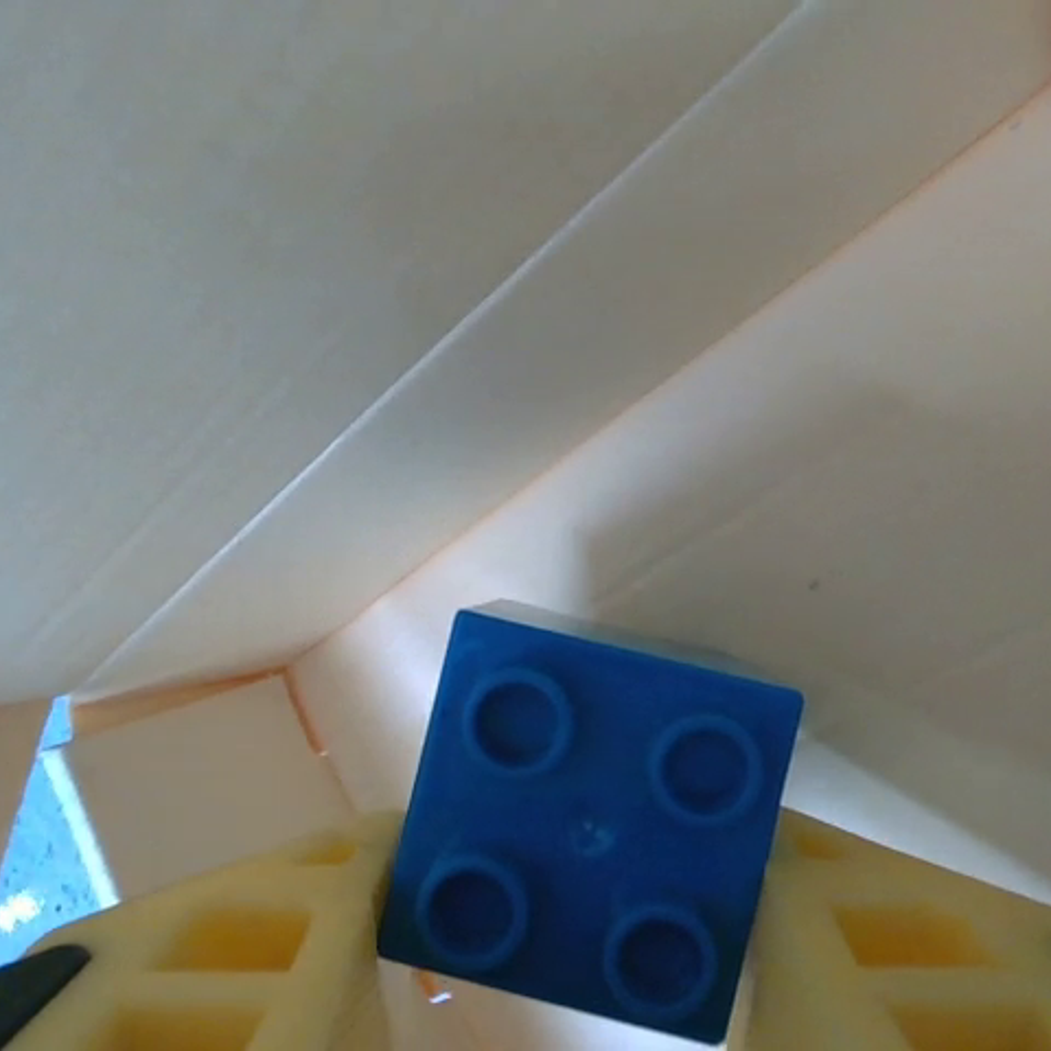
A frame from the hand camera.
I'd like to know the width of the small blue brick at (583, 852). (in inches) -> It's about 1.2 inches across.
Compute the depth of the small blue brick at (583, 852) in camera coordinates. (in inches) -> Its depth is about 2.9 inches.
